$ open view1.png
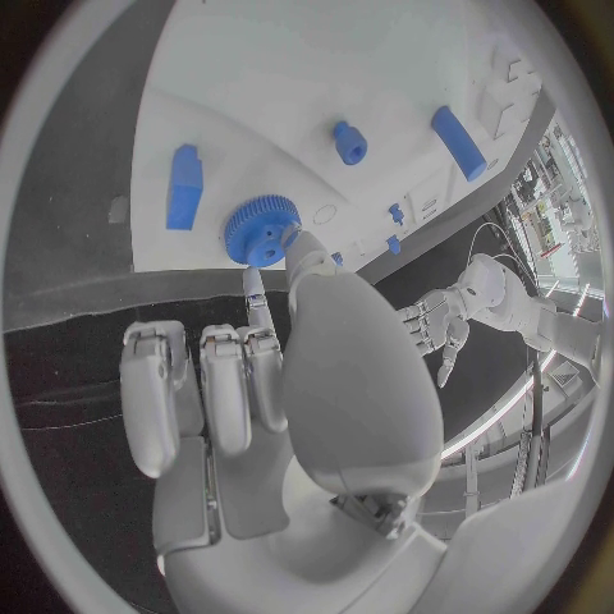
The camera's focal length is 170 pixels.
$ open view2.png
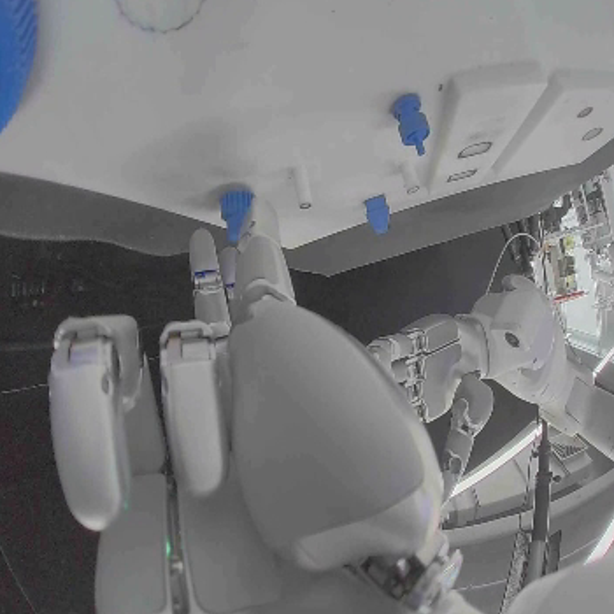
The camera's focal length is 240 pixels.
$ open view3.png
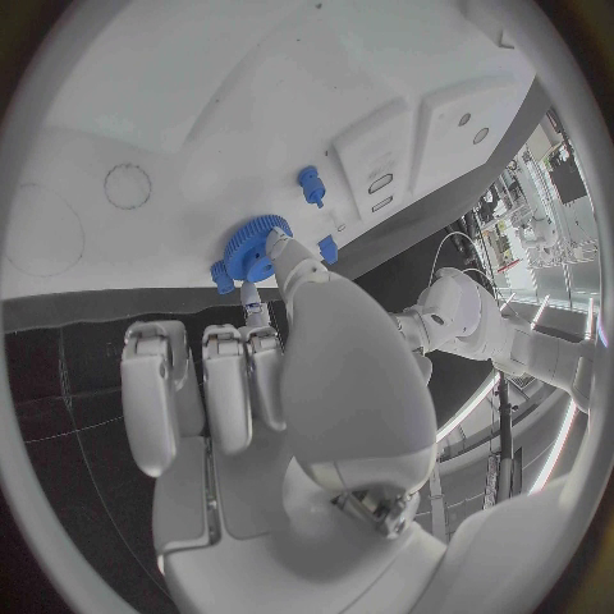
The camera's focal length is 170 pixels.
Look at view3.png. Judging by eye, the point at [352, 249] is 29.4 centimeters from the camera.
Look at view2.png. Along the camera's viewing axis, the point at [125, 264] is 51.2 centimeters out.
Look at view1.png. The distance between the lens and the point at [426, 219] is 23.3 centimeters.
